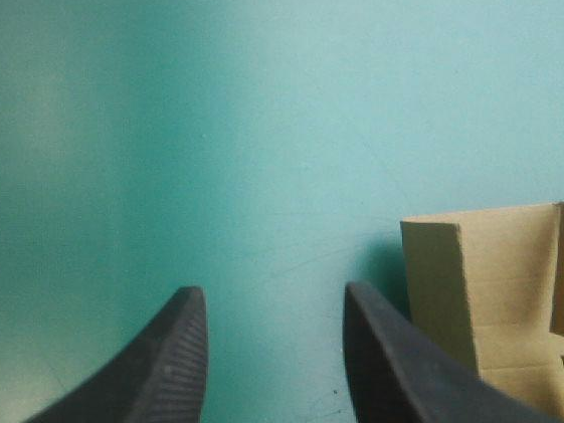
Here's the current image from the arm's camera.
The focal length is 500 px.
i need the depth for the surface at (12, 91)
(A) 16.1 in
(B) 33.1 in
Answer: (A)
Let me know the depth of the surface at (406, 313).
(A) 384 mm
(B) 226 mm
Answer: (A)
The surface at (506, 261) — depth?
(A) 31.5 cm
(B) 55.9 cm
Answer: (A)
